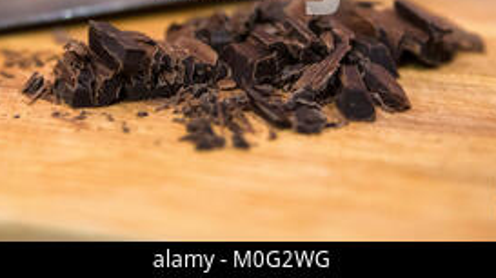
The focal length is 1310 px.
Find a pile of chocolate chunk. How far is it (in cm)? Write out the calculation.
Position in the image: (257, 66)
Opposite edges: (24, 88), (482, 48)
Size in pixels = √((482 − 24)² + (88 − 48)²) = 460 px
Physical size ≈ 13.5 cm
Distance = focal length × physical size / size in pixels = 1310 × 13.5 / 460 = 38.4 cm
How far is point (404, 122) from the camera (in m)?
0.370
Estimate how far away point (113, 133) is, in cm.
36.1
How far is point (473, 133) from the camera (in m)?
0.364
